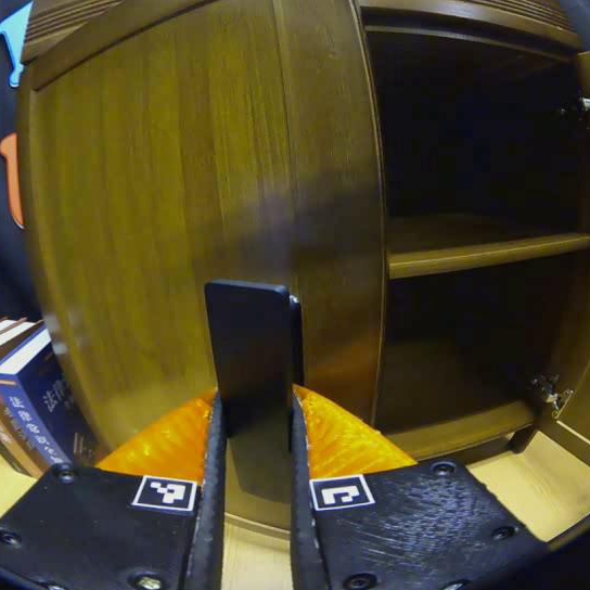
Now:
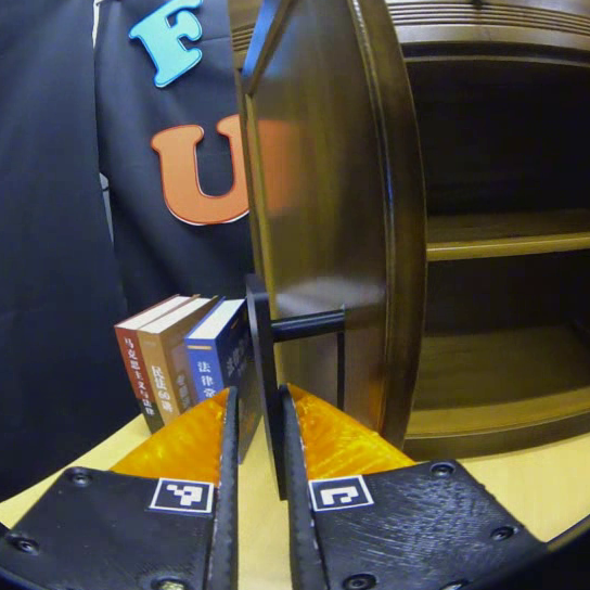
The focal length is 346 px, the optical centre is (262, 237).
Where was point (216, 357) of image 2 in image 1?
[24, 393]
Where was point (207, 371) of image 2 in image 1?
[21, 406]
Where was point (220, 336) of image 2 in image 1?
[26, 371]
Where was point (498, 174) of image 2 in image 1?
hidden
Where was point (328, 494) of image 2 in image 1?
on the gripper
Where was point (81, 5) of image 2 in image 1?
out of view
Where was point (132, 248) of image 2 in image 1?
out of view
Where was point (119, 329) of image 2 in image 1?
out of view
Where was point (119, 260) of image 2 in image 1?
out of view
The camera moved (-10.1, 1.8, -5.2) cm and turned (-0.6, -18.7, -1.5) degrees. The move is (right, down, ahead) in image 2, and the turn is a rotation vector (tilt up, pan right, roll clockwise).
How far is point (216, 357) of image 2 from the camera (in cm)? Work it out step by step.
Match in image 1: (24, 393)
Lens distortion: too large to triangulate
Depth ≈ 38.3 cm
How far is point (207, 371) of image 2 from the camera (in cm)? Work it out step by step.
Match in image 1: (21, 406)
Lens distortion: too large to triangulate
Depth ≈ 39.1 cm
